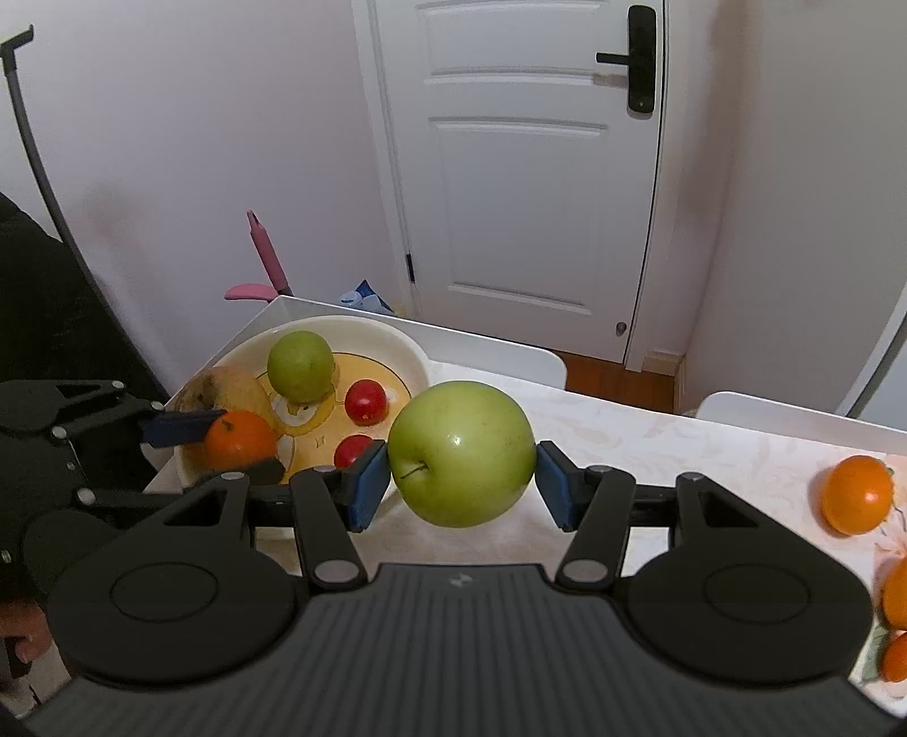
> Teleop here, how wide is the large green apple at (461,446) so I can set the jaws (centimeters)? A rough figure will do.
5 cm, roughly.
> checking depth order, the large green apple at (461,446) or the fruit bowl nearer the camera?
The nearer one is the large green apple.
